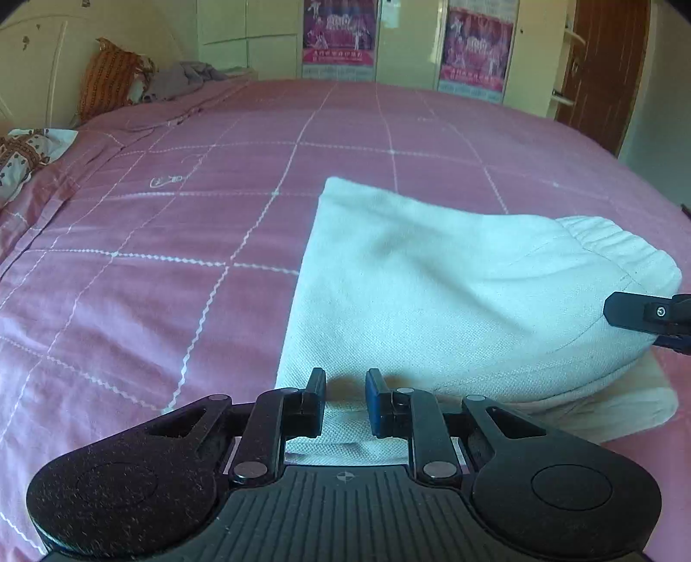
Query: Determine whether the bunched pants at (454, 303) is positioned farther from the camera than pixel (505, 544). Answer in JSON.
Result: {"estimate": true}
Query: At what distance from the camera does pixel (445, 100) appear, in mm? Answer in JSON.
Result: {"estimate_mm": 915}
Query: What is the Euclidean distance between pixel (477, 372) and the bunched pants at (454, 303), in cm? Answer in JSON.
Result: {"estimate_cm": 4.5}
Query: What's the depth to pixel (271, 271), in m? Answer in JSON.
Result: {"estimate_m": 0.275}
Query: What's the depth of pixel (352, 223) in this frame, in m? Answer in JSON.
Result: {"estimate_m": 0.233}
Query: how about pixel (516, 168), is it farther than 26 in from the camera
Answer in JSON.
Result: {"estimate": false}
